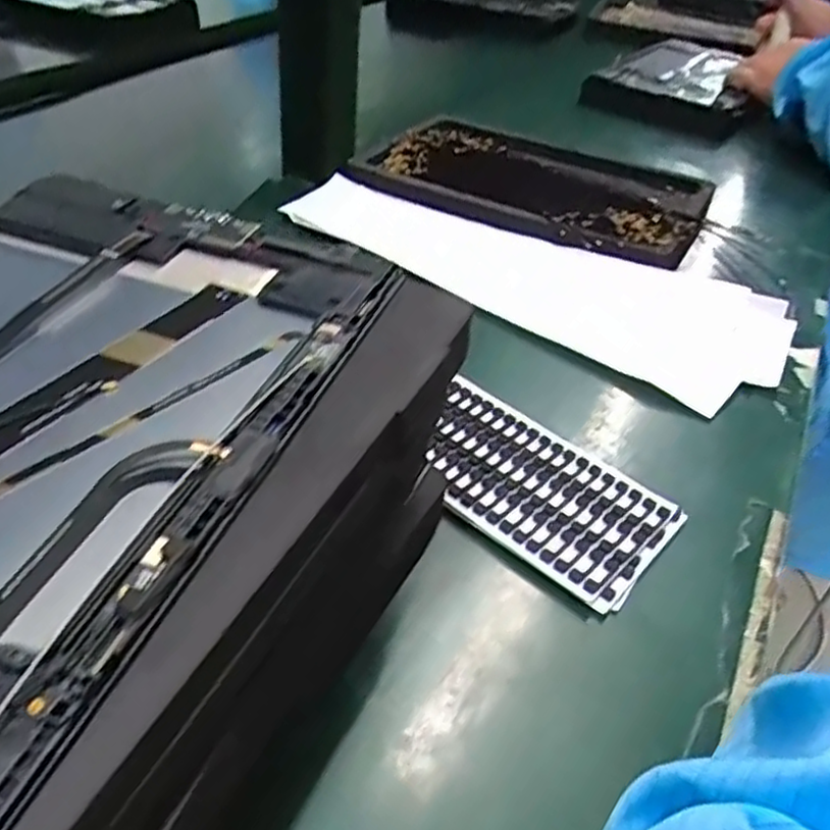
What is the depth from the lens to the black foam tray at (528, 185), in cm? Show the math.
Opposite edges: (371, 150), (700, 229)
Actual size parallel to the image plane ≈ 25.2 cm
Size in pixels = √((700 − 371)² + (229 − 150)²) = 338 px
Focal length ≈ 750 px
Distance = focal length × actual size / size in pixels = 750 × 25.2 / 338 = 55.9 cm
